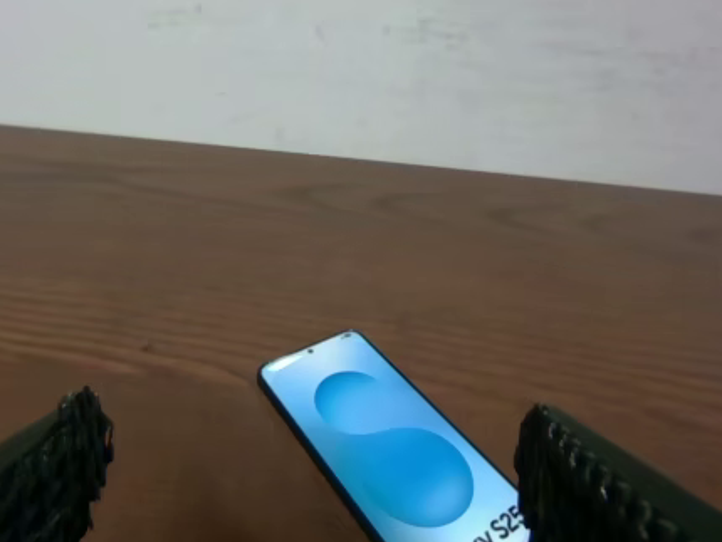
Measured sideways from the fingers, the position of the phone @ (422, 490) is 0.053 m to the right.
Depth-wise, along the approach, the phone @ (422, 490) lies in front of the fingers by 0.111 m.
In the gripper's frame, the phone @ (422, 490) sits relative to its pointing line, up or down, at 0.149 m down.
